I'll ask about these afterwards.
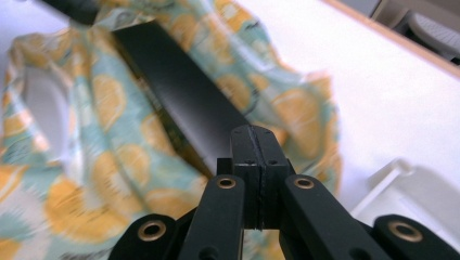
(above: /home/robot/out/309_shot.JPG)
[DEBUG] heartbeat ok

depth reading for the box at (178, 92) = 0.185 m
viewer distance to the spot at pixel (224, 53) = 0.224 m
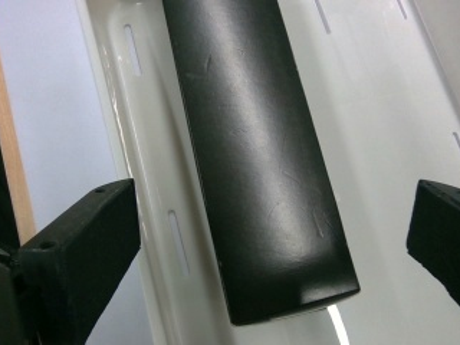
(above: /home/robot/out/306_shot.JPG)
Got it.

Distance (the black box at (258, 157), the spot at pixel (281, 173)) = 0.010 m
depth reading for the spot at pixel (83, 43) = 0.185 m
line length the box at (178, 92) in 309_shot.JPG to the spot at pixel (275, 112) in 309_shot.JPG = 0.078 m
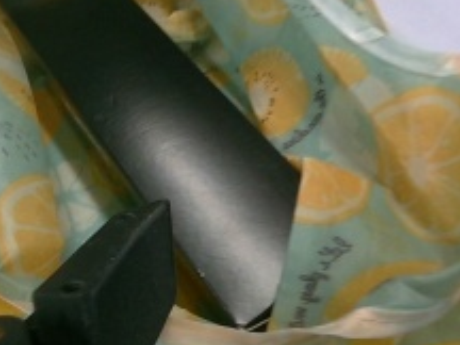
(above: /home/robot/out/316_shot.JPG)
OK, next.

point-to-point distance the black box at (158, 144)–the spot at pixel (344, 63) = 0.070 m
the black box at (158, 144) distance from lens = 0.166 m
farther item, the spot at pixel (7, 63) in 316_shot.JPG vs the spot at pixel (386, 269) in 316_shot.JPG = the spot at pixel (7, 63) in 316_shot.JPG
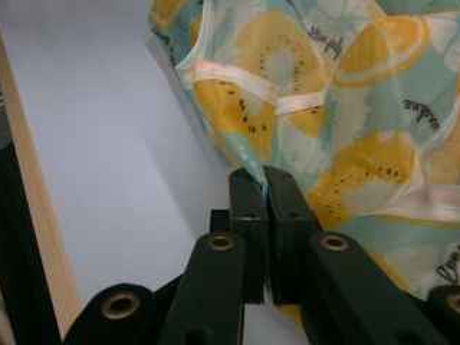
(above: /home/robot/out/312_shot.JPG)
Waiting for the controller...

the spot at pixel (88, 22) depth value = 0.250 m
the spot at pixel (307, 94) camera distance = 0.159 m
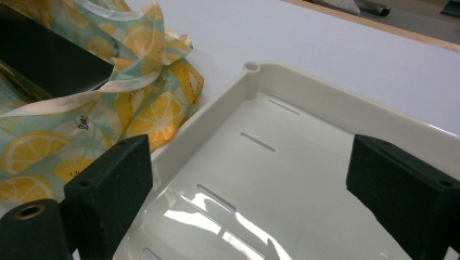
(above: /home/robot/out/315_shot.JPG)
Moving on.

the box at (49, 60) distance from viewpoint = 0.182 m
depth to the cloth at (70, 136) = 0.133 m
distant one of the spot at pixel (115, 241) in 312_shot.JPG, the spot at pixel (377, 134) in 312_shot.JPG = the spot at pixel (115, 241) in 312_shot.JPG
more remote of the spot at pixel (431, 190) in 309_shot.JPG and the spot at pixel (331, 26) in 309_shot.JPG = the spot at pixel (331, 26) in 309_shot.JPG
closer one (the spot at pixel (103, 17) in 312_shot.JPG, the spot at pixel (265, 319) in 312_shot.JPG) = the spot at pixel (265, 319) in 312_shot.JPG
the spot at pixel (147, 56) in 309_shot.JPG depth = 0.207 m
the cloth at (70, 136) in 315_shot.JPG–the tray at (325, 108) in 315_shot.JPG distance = 0.199 m
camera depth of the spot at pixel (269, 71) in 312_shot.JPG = 0.157 m
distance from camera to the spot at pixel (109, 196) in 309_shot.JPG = 0.149 m
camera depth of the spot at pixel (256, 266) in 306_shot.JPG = 0.109 m
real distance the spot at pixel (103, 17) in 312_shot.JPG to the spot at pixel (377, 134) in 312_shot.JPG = 0.237 m
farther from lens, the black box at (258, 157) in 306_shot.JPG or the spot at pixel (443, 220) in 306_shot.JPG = the black box at (258, 157) in 306_shot.JPG
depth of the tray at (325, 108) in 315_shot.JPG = 0.217 m
